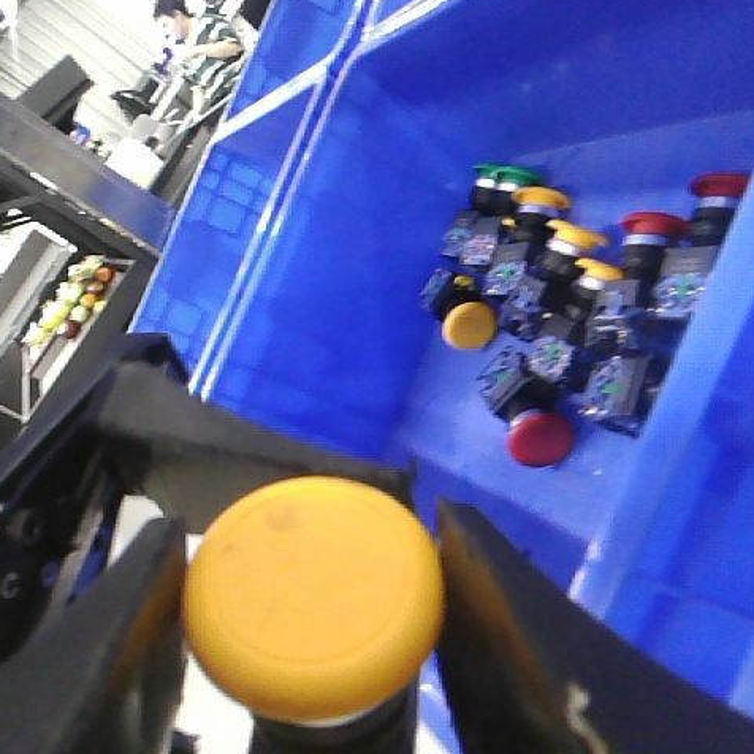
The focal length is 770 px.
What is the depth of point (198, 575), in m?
0.096
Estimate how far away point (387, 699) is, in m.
0.089
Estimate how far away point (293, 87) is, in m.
0.771
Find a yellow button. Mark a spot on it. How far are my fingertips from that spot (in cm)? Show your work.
Where the fingertips would meet: at (311, 567), depth ~ 11.7 cm
Yellow button: at (312, 599), depth ~ 9.2 cm
Forward = object depth - fingertip depth = 9.2 - 11.7 = -2.5 cm
Right of the fingertips ~ 0.0 cm
Down from the fingertips ~ -0.3 cm
Straight-line distance = sqrt(forward**2 + right**2 + down**2) = sqrt((-2.5)**2 + 0.0**2 + (-0.3)**2) = 2.5 cm
